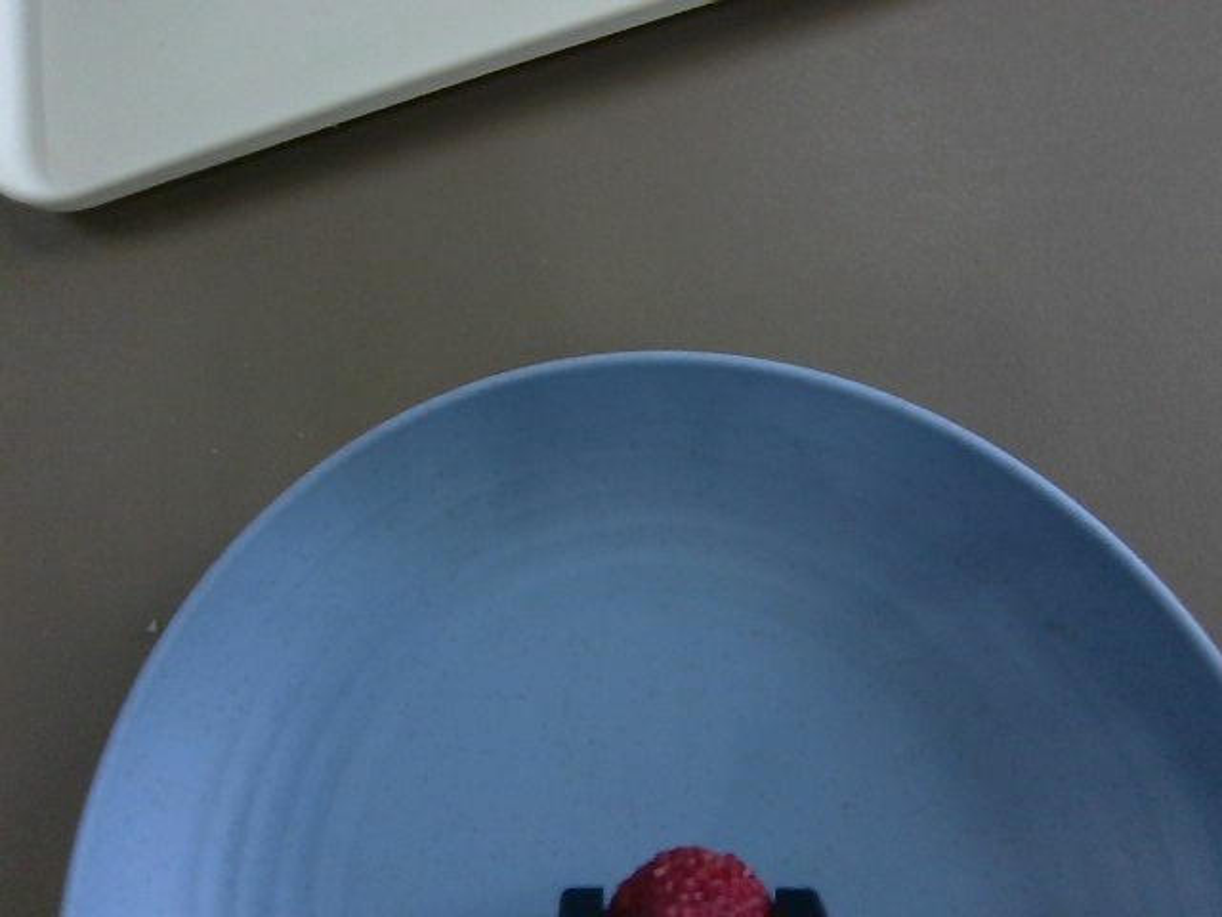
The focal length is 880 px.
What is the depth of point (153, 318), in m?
0.234
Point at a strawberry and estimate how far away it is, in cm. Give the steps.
Location: (684, 879)
Endpoints: (625, 881), (760, 881)
Apparent span = 760 − 625 = 135 px
Actual span ≈ 2.0 cm
Depth = focal length × actual span ÷ apparent span = 880 × 2.0 ÷ 135 = 13.0 cm
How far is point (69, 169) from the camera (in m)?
0.245
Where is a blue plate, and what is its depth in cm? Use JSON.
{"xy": [608, 610], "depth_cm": 19.3}
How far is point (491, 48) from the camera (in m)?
0.226
